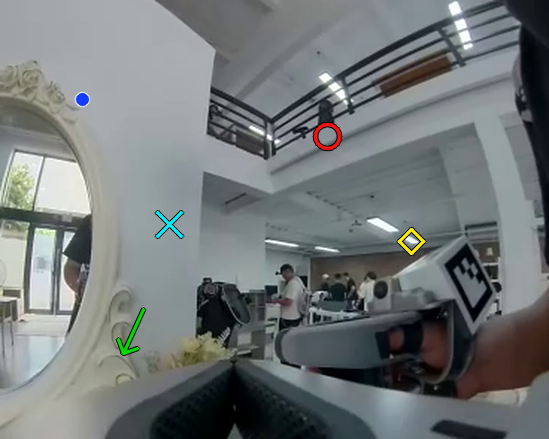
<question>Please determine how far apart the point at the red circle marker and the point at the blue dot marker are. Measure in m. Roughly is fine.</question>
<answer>Around 2.7 metres</answer>
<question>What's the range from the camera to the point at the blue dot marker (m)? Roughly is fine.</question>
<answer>Around 0.4 metres</answer>
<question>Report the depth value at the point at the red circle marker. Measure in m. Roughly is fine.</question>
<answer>Around 2.7 metres</answer>
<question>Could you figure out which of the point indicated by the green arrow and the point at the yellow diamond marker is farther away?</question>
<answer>The point at the yellow diamond marker</answer>
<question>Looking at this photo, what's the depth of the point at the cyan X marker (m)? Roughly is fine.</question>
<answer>Around 0.5 metres</answer>
